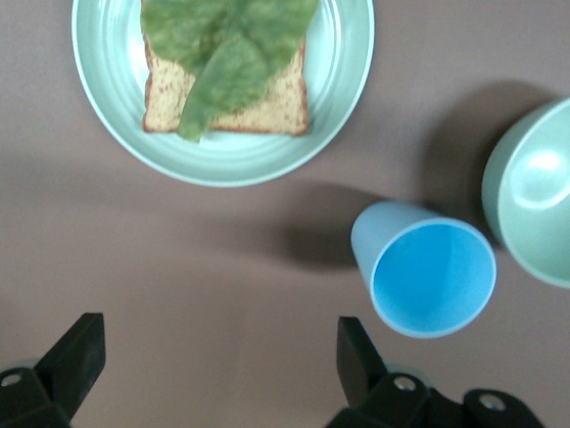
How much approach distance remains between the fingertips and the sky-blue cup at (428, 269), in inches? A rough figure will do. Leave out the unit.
5
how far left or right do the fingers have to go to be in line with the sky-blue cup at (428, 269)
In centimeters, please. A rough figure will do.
right: 15
